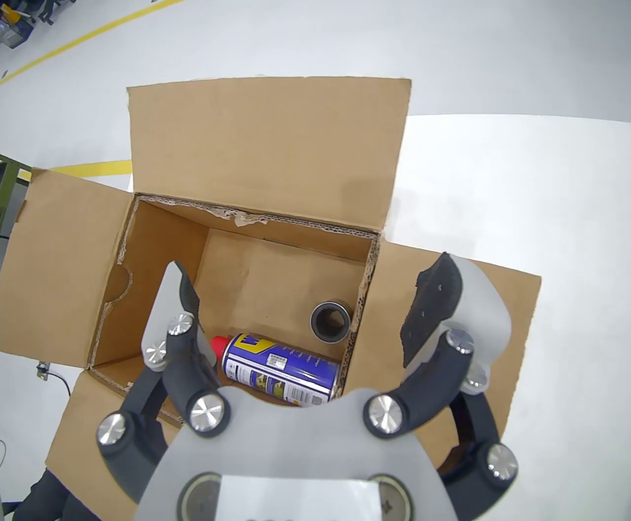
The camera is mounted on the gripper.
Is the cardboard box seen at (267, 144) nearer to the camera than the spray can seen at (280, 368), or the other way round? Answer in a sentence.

In this photo, of the spray can seen at (280, 368) and the cardboard box seen at (267, 144), the one closer to the camera is the cardboard box.

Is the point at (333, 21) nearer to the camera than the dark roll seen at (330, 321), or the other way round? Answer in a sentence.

In this photo, of the dark roll seen at (330, 321) and the point at (333, 21), the one closer to the camera is the dark roll seen at (330, 321).

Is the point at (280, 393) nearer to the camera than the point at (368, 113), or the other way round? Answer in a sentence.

In this photo, of the point at (368, 113) and the point at (280, 393), the one closer to the camera is the point at (368, 113).

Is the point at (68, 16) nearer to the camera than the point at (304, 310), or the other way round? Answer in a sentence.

In this photo, of the point at (304, 310) and the point at (68, 16), the one closer to the camera is the point at (304, 310).

